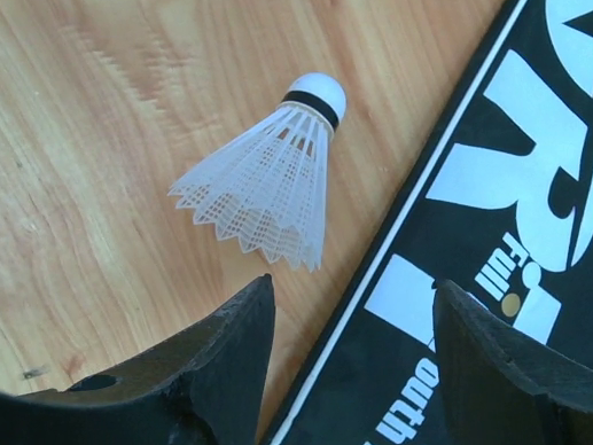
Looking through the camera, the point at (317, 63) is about 9.0 inches away.
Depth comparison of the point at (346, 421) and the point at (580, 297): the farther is the point at (580, 297).
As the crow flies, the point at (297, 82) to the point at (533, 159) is 4.9 inches.
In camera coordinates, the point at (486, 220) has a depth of 9.1 inches.
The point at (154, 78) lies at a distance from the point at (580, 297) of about 9.3 inches.
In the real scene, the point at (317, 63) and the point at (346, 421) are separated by 6.3 inches, point to point.
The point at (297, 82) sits 8.2 inches from the camera.
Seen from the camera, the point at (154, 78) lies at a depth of 8.4 inches.
